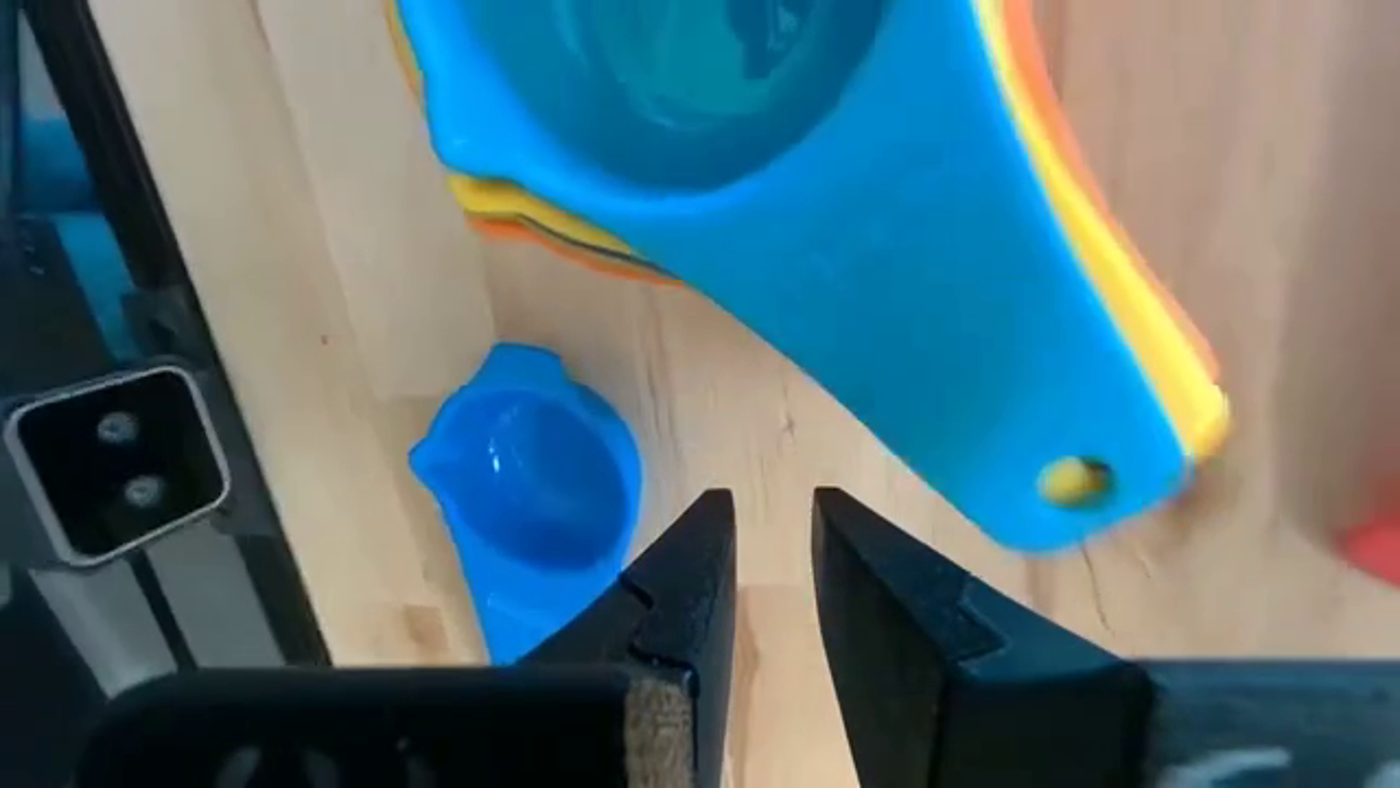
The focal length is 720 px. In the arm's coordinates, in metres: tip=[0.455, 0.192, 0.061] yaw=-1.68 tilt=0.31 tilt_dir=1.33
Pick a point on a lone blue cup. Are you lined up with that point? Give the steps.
Lone blue cup: at (528, 482)
Spot straight below the gripper: (842, 398)
Error right in the image ≈ -0.078 m
Error up in the image ≈ -0.027 m
Image right, in the arm's axes = (cos(yaw), sin(yaw)) = (cos(-1.68), sin(-1.68)) = (-0.109, -0.994)
Image up, in the arm's axes = (-sin(yaw), cos(yaw)) = (0.994, -0.109)
Move = error right × image right + error up × image up = -0.078 × (-0.109, -0.994) + (-0.027) × (0.994, -0.109) = (-0.018, 0.080) m
Target = tip + move = (0.455, 0.192) + (-0.018, 0.080) = (0.437, 0.272) m
Length of the move = √((-0.018)² + 0.080²) = 0.082 m
Lined up (within 0.02 m)? 0.082 ≥ 0.02, so no
